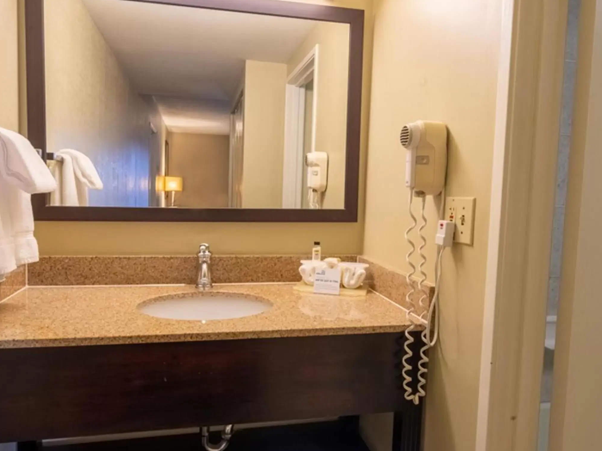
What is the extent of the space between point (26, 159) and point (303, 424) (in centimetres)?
135

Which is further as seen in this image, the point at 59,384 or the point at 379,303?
the point at 379,303

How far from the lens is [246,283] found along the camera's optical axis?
5.00 ft

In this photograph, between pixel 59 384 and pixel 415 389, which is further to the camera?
pixel 415 389

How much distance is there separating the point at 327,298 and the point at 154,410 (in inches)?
24.5

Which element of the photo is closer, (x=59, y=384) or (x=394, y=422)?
(x=59, y=384)

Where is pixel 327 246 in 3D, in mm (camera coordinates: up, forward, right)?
(-84, 1622, 104)

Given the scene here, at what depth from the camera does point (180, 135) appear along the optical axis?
1457mm

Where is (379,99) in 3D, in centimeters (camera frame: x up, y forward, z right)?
(47, 149, 29)

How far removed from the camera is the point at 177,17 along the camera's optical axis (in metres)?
1.41

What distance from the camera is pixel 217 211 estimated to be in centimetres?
149

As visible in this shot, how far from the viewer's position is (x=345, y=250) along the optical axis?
1.63 meters

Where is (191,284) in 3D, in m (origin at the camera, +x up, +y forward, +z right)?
(-0.22, 1.47, -0.41)

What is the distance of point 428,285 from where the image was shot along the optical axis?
1134 mm

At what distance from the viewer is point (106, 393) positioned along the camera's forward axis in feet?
3.17

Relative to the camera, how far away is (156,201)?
1450mm

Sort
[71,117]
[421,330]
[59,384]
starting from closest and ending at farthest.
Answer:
1. [59,384]
2. [421,330]
3. [71,117]

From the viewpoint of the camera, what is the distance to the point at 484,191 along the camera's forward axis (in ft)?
3.04

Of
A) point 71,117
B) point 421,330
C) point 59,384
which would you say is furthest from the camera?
point 71,117

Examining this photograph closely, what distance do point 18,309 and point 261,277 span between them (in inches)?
30.6

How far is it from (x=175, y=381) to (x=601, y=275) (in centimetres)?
100

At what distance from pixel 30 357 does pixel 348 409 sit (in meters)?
0.81

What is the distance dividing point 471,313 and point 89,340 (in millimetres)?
901
